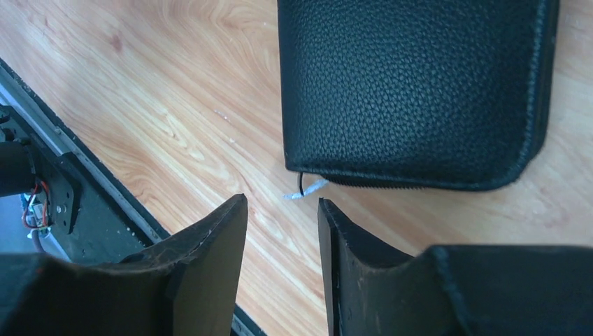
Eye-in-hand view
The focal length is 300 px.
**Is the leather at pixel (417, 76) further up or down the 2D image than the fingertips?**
up

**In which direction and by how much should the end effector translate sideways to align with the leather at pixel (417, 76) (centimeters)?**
5.5 cm right

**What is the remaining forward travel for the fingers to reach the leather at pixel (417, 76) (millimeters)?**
21 mm

